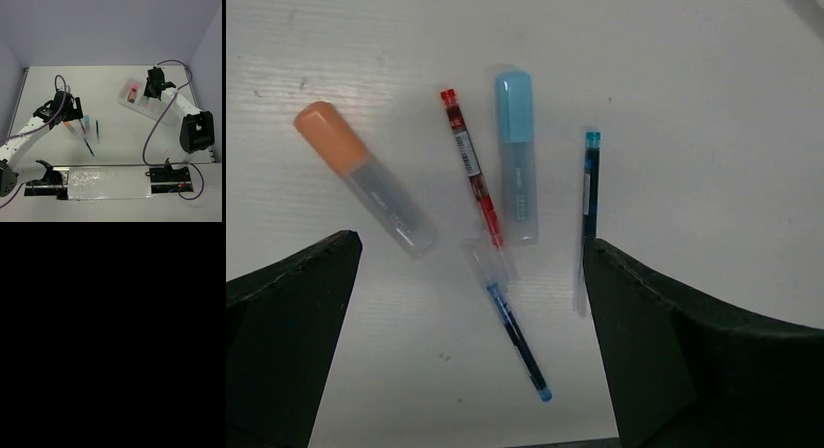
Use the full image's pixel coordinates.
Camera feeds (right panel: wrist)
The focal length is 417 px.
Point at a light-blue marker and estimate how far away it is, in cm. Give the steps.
Location: (516, 152)
Opposite edges: (512, 70), (519, 242)
Span in pixels = sqrt((519 - 512)**2 + (242 - 70)**2) = 172 px
True span ~ 11.9 cm
Distance = focal length * true span / span in pixels = 417 * 11.9 / 172 = 28.9 cm
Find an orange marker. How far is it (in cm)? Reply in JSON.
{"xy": [360, 176], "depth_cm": 26.6}
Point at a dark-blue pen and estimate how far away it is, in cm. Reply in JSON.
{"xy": [590, 183], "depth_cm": 30.0}
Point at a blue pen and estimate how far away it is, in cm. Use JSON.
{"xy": [517, 337], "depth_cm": 30.9}
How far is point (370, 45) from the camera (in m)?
0.26
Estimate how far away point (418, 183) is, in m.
0.28
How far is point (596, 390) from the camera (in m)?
0.34
